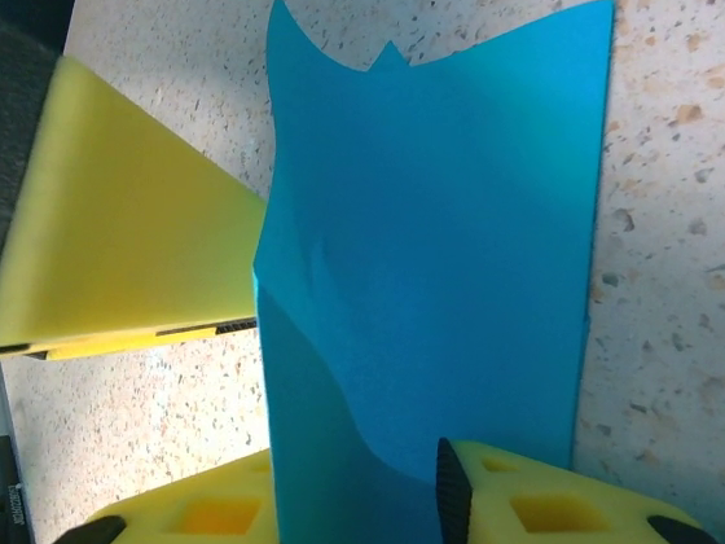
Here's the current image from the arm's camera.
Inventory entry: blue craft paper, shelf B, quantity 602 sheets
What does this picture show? A sheet of blue paper with a wavy, cut-looking edge sits on a speckled surface, with yellow gripper fingers at the bottom and a yellow object to the left.
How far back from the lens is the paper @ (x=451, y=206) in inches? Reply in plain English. From where the picture was taken, the paper @ (x=451, y=206) is about 4.4 inches away.
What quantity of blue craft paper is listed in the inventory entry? The entry lists 602 sheets.
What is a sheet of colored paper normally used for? It is normally used for crafts, drawing or writing.
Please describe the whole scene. A blue sheet of paper takes up the middle of the view, over a pale surface with brown and grey specks. A smooth yellow object with tapering sides is on the left, and yellow gripper fingers with dark parts reach in from the bottom edge. There is also something dark in the upper left corner.
